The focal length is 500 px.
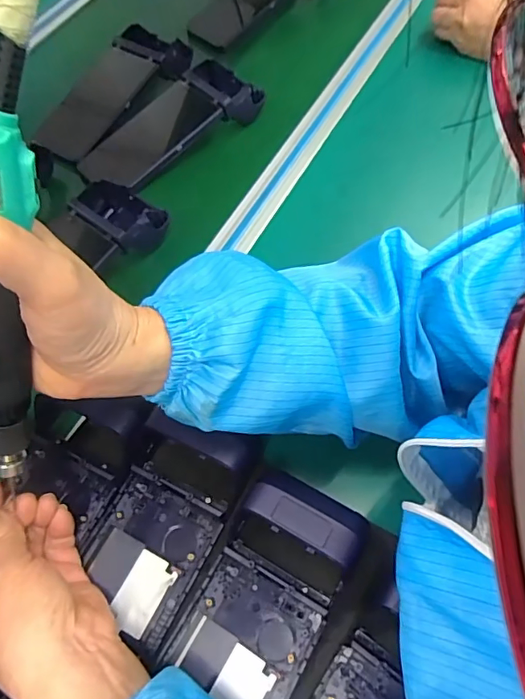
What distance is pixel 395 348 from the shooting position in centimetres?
30.9

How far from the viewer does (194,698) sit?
239mm

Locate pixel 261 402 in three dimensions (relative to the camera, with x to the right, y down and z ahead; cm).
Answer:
(-0.1, 3.2, 29.2)

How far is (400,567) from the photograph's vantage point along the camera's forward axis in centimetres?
23.9

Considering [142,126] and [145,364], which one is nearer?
[145,364]

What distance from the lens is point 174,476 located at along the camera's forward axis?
0.37 m

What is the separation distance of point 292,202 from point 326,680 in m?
0.44

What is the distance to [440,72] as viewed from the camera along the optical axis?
2.115 ft

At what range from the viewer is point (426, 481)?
30.6cm

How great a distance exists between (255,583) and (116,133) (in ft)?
1.64

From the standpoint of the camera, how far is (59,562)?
12.41 inches

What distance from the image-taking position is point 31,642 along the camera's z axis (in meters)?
0.24

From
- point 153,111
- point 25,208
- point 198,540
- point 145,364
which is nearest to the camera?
point 25,208

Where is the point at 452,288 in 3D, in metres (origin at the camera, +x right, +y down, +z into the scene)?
(0.113, -0.036, 0.306)

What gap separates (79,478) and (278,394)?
0.18 m

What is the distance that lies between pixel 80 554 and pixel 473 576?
25.1 cm

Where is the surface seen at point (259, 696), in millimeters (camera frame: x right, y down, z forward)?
(-2, 211, 291)

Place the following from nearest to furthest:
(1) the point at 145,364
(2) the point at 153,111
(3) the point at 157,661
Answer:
(1) the point at 145,364 → (3) the point at 157,661 → (2) the point at 153,111

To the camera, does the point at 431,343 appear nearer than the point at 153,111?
Yes

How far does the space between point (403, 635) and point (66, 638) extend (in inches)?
6.71

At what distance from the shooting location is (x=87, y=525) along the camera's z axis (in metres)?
0.34

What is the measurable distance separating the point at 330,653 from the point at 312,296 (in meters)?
0.23

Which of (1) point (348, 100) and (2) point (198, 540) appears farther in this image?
(1) point (348, 100)
